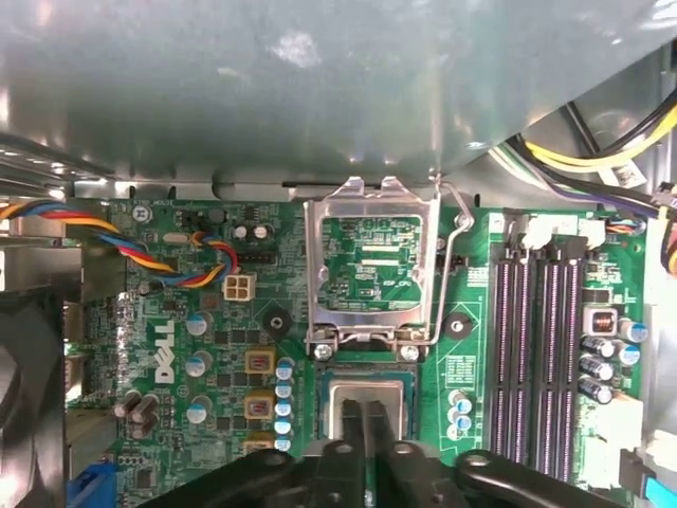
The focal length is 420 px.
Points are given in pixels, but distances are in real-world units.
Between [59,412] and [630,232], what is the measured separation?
8.57 inches

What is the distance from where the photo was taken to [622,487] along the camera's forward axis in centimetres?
17.3

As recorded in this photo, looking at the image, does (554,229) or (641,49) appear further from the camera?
(554,229)

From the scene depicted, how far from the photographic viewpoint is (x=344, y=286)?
0.567 feet

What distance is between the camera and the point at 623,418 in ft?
0.544

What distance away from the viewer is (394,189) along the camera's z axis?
143 millimetres

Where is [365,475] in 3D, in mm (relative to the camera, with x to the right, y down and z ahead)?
(6, 51, 97)

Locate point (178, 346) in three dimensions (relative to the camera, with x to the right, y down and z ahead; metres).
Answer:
(-0.066, 0.036, 0.172)

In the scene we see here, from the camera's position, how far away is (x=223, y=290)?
17.0 cm

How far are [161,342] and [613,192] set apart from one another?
193 mm

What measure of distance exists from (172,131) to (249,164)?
0.131 ft

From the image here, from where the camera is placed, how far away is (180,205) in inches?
6.69

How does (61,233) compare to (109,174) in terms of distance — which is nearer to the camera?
(61,233)

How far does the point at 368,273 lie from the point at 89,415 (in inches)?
4.90

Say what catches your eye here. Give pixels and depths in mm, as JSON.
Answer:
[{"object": "green motherboard", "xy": [212, 316], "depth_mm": 172}]

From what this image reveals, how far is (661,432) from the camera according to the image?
0.597 feet

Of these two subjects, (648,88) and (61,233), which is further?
(648,88)

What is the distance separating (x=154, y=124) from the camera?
0.091m
